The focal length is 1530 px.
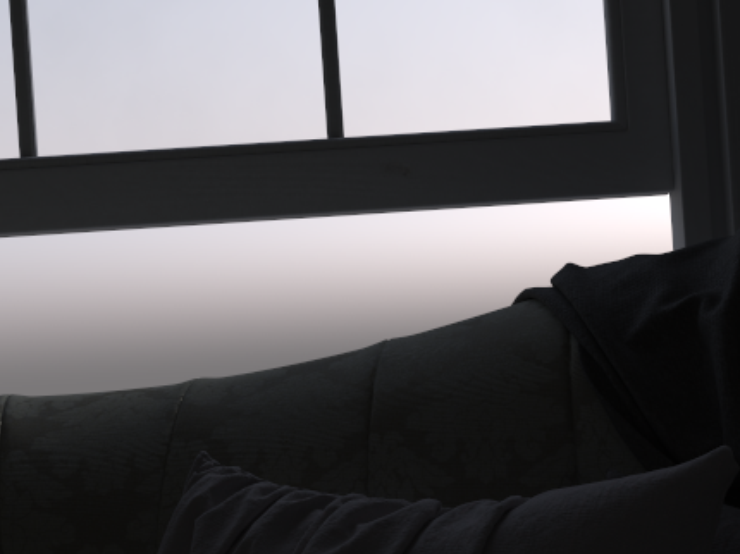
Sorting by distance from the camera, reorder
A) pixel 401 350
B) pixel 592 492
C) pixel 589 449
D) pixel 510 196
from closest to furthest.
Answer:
1. pixel 592 492
2. pixel 589 449
3. pixel 401 350
4. pixel 510 196

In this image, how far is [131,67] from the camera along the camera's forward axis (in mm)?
2181

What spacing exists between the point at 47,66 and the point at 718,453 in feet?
4.34

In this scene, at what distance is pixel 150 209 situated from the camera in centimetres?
214

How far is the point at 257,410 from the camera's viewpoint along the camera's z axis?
1584 millimetres

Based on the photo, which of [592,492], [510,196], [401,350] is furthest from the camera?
[510,196]

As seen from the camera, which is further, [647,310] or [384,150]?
[384,150]

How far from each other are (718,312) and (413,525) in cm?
40

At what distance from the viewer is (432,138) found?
2136 mm

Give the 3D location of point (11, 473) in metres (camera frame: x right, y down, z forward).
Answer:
(-0.36, 0.20, 1.55)

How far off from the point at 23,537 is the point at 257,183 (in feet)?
2.50

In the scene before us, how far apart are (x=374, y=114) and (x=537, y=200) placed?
26cm

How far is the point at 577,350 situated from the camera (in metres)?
1.52

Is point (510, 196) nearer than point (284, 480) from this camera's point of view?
No

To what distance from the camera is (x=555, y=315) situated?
1583 mm

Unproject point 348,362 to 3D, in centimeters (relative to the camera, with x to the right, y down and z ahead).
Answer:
(-2, 9, 163)

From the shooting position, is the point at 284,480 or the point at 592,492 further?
the point at 284,480

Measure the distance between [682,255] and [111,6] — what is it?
975 mm

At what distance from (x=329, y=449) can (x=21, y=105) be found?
2.91 ft

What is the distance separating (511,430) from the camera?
1.48m

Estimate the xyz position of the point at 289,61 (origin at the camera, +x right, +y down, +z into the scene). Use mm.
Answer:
(-111, -301, 2171)

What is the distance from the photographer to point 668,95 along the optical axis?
2121mm

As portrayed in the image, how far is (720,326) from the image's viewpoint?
1.41m
